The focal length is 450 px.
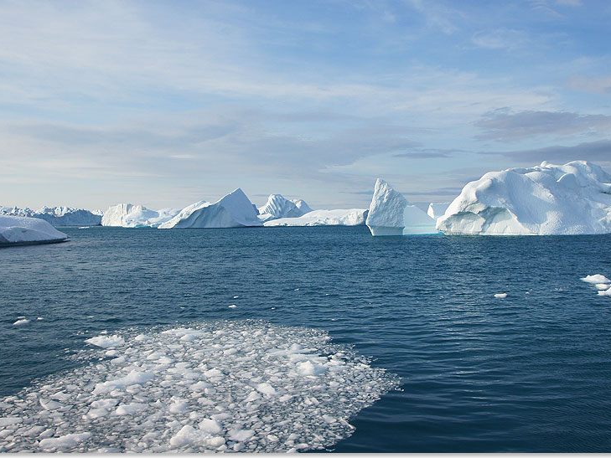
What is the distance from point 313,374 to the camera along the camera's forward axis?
27.3 ft

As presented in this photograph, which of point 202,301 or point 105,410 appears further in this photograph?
point 202,301

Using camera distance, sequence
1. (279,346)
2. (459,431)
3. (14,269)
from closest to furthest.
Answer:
1. (459,431)
2. (279,346)
3. (14,269)

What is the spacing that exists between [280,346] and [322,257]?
24118 mm

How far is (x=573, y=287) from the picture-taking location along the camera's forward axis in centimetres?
1759

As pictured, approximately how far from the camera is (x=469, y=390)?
7438 mm

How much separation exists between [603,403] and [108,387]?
8.04 m

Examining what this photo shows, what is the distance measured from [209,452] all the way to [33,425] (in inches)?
108

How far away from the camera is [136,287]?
2014 cm

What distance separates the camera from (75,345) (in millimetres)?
10892

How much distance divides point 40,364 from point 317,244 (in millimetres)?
43477

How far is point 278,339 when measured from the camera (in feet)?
35.8

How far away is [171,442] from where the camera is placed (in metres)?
5.84

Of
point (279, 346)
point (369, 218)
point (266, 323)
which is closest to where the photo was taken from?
point (279, 346)

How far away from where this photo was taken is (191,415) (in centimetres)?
666

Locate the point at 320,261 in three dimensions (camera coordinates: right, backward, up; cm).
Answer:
(107, -3087, -224)

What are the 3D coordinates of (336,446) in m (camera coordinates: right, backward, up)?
(0.40, -5.77, -2.79)

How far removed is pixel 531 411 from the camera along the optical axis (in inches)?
258

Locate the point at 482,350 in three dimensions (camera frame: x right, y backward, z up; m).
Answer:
(3.88, -9.70, -2.67)

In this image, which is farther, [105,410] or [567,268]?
[567,268]

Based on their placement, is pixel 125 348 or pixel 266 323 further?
pixel 266 323

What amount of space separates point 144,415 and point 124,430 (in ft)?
1.62

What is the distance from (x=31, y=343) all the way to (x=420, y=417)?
9.31 meters
